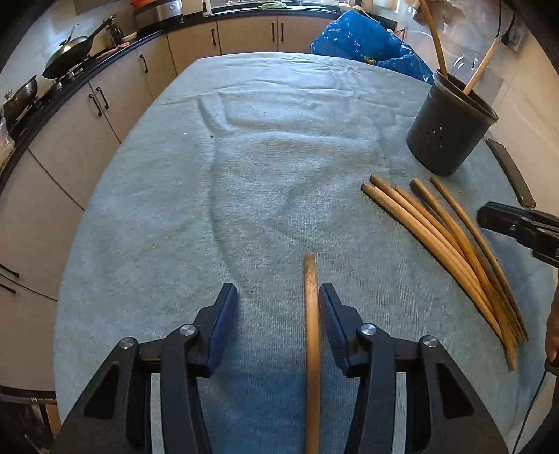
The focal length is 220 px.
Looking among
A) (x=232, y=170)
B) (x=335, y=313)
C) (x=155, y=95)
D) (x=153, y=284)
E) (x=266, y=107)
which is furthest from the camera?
(x=155, y=95)

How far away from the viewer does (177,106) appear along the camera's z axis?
0.766 ft

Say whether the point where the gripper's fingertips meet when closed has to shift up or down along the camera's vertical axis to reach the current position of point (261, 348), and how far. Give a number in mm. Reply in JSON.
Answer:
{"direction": "down", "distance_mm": 34}

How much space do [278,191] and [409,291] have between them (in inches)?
4.94

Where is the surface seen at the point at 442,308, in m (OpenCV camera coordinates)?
(0.126, 0.058, 0.122)

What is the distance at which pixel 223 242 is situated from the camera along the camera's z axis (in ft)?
0.48

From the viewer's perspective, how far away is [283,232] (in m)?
0.15

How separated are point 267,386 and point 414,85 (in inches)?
21.70

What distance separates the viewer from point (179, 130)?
205 mm

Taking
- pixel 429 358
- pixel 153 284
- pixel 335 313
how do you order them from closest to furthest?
pixel 429 358 → pixel 335 313 → pixel 153 284

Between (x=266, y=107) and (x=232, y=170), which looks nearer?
(x=232, y=170)

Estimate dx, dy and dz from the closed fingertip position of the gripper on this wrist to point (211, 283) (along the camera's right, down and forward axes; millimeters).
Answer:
(-43, -2, 2)

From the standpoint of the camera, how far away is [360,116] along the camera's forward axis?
0.22 meters

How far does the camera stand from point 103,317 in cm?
11.3

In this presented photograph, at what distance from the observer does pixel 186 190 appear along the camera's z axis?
0.544ft

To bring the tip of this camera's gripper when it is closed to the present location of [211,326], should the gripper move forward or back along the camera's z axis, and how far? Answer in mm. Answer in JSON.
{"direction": "back", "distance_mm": 52}

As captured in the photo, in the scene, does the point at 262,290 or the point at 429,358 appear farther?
the point at 262,290

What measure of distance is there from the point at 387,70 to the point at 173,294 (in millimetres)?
555

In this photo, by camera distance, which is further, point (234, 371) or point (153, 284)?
point (153, 284)

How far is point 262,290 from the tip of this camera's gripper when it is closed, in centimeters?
1.0

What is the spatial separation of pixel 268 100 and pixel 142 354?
0.905ft

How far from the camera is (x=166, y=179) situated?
17.2cm

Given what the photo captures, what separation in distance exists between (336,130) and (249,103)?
0.11 metres

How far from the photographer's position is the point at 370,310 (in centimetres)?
12.5

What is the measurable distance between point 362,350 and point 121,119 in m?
1.19

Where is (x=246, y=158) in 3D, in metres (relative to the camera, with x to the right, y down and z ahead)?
(-0.028, -0.067, 0.183)

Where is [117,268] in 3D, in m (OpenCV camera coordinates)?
(-0.127, 0.028, 0.133)
